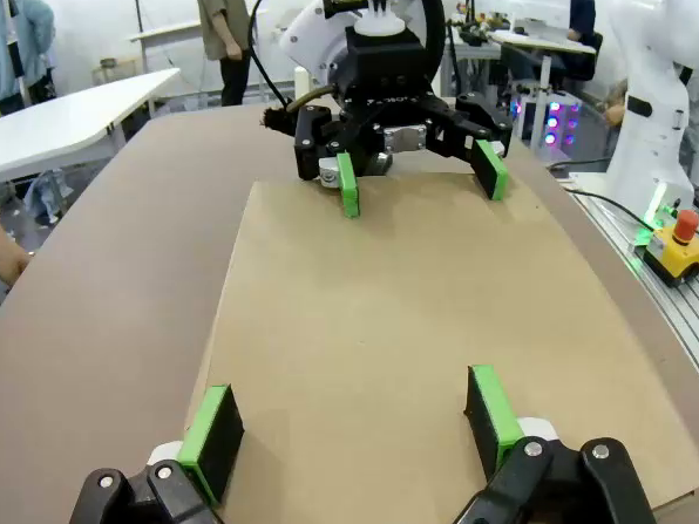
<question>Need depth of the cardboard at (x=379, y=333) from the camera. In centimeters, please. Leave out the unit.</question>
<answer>16.7</answer>
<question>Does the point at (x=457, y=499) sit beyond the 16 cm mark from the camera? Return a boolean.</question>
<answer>false</answer>
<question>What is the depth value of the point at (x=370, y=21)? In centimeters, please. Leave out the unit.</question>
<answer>27.9</answer>
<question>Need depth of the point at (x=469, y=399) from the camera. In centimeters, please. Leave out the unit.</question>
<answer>13.3</answer>
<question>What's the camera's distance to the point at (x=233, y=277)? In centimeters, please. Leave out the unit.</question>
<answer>20.2</answer>
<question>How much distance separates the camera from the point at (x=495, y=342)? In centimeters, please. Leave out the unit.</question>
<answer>15.7</answer>
